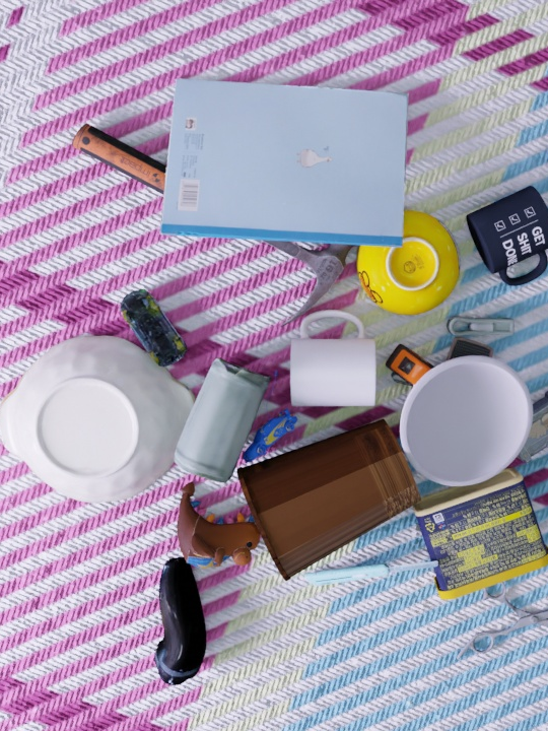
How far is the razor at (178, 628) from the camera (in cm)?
105.7
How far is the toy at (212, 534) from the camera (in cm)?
105.3
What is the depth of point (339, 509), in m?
0.951
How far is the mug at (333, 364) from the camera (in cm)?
102.8
